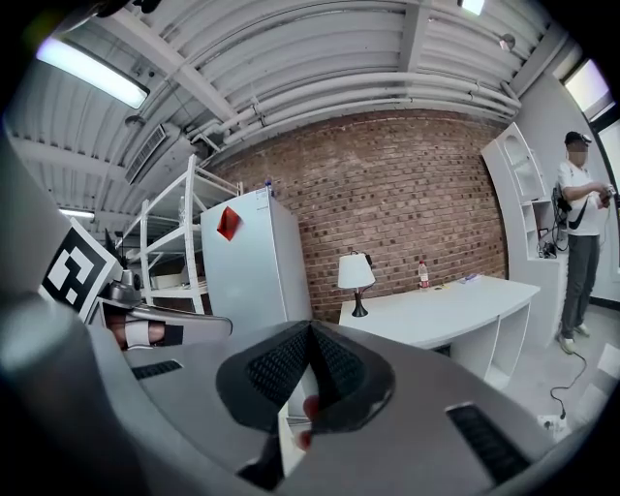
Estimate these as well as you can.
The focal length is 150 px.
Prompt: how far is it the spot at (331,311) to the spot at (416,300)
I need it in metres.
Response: Around 0.675 m

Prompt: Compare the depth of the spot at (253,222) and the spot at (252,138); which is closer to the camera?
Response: The spot at (253,222)

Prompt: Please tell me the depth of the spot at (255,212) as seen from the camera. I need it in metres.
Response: Around 0.708 m

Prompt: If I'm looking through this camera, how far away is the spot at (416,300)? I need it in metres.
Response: Around 0.780 m

